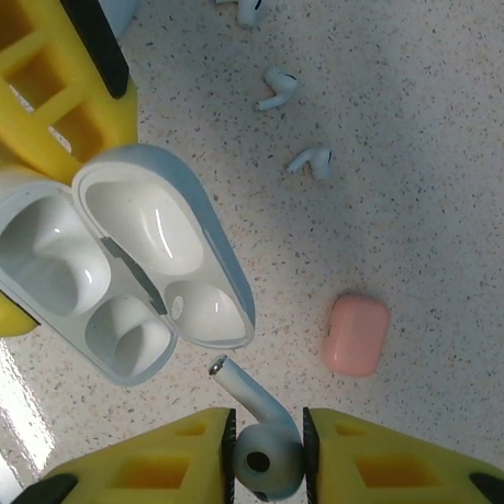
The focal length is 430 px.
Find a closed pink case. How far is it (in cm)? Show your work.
Pixel: (356, 333)
Edge pixels: (346, 374), (366, 293)
Size in the image = √((366 - 346)² + (374 - 293)²) = 83 px
Actual size ≈ 6.1 cm
Depth = focal length · actual size / size in the image = 430 · 6.1 / 83 = 31.6 cm
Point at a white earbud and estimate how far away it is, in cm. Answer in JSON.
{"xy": [253, 405], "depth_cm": 9.5}
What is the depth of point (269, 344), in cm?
31.1
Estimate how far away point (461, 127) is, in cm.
34.4
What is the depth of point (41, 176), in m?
0.08
